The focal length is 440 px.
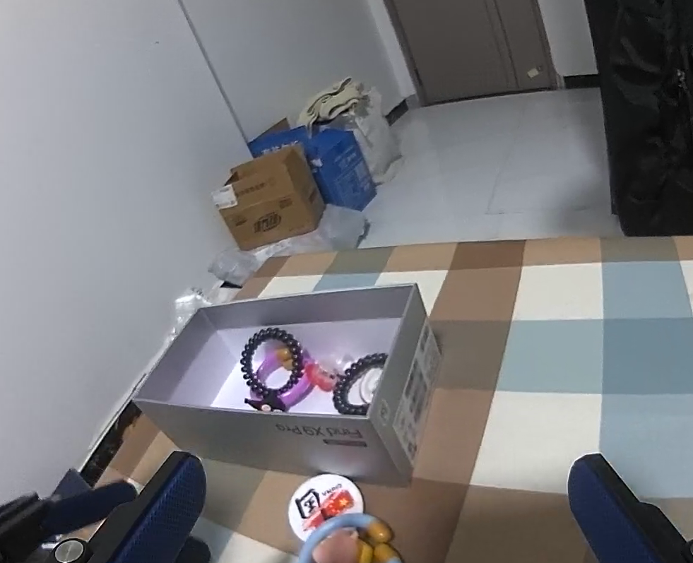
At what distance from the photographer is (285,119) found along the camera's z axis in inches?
63.43

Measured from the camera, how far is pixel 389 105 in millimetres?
2349

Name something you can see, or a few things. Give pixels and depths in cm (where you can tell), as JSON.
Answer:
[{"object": "purple band", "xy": [299, 394]}, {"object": "silver-grey cardboard box", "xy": [264, 429], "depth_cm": 21.5}]

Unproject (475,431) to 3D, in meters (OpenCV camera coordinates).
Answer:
(0.070, 0.081, 0.219)

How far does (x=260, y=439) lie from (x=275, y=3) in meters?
1.82

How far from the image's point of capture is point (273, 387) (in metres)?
0.31

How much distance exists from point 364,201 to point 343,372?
50.62 inches

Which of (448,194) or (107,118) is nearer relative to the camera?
(107,118)

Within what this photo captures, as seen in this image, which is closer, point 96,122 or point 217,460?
point 217,460

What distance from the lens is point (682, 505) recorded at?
13.3 centimetres

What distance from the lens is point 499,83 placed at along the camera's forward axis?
7.194ft

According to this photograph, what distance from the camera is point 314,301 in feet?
0.93

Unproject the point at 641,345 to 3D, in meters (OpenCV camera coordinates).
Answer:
(0.174, 0.034, 0.214)

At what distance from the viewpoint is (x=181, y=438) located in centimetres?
27.0

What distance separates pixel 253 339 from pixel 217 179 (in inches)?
44.44

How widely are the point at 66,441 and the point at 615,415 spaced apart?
1130 mm

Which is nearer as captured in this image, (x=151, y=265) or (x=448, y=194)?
(x=151, y=265)

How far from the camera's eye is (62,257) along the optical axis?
35.56 inches
